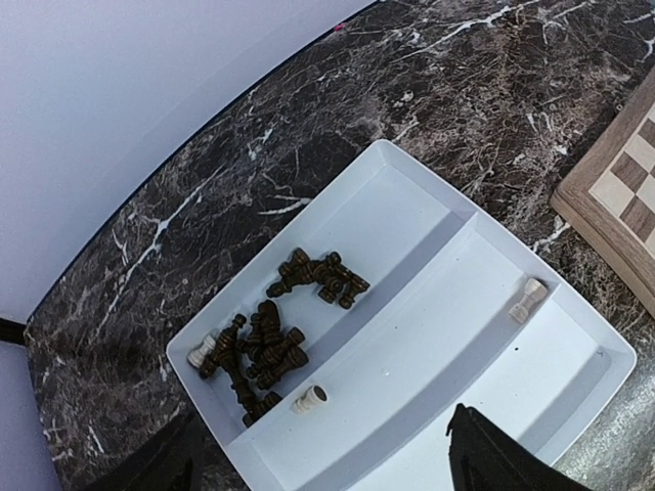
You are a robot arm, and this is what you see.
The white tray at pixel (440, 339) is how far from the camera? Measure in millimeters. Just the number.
245
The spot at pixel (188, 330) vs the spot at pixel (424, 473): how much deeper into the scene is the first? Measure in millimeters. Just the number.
75
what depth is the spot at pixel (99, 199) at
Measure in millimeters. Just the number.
425
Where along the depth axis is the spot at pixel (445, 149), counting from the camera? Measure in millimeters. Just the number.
300
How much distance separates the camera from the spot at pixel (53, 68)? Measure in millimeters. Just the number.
274
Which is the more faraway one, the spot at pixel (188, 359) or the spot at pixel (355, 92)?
spot at pixel (355, 92)
